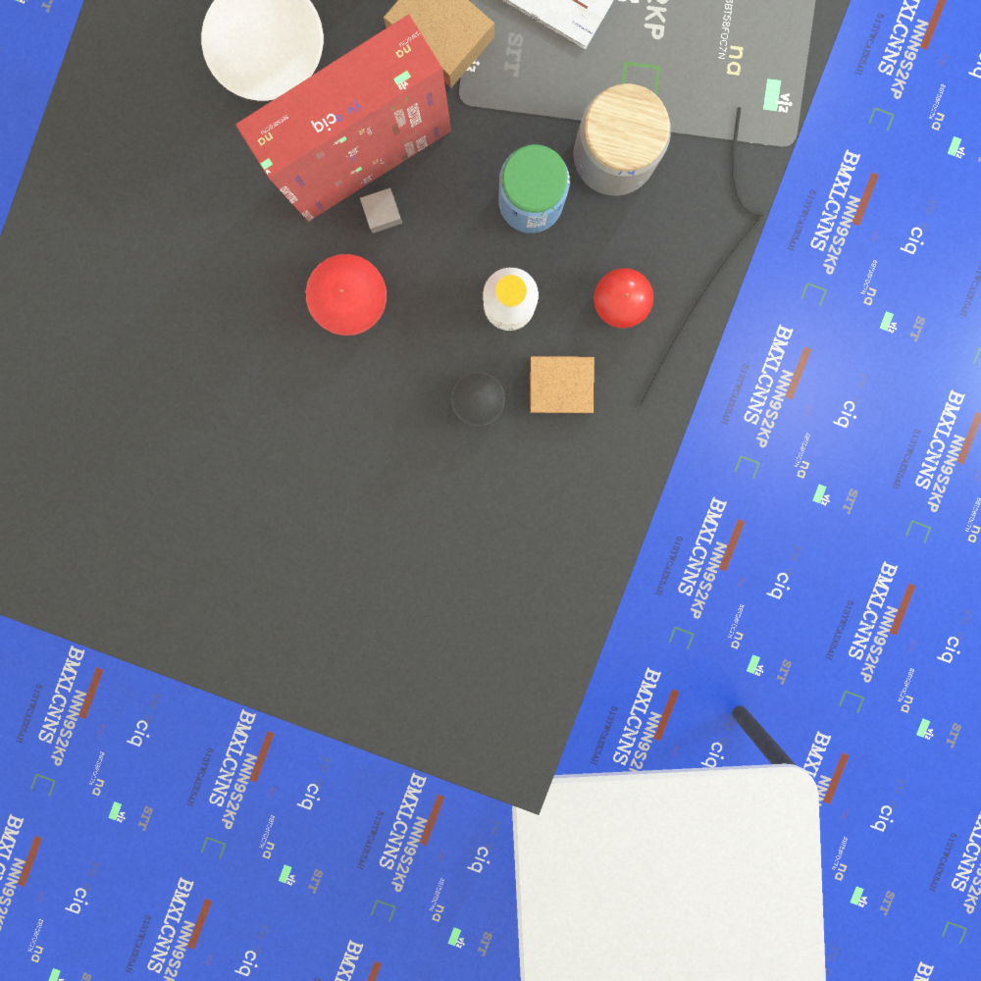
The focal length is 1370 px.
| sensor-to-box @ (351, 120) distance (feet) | 3.9 |
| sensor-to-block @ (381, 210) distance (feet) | 4.7 |
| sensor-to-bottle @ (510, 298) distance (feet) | 4.3 |
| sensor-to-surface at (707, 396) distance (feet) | 7.8 |
